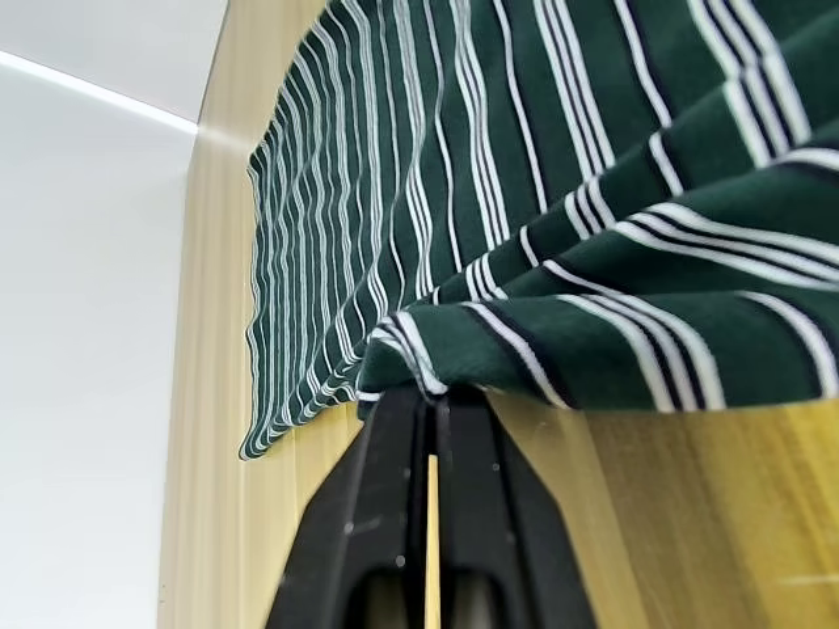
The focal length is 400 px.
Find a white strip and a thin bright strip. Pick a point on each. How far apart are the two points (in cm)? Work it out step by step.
White strip: pixel (485, 313), depth ≈ 8.8 cm
Thin bright strip: pixel (13, 62), depth ≈ 68.5 cm
Difference across the image ≈ 90.7 cm
Depth difference = 68.5 − 8.8 = 59.7 cm
Distance = √(difference across the image² + depth difference²) = √(90.7² + 59.7²) = 108.6 cm
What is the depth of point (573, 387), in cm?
8.0
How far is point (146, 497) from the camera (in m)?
0.61
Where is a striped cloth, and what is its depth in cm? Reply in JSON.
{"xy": [564, 202], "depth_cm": 10.1}
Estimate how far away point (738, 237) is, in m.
0.07
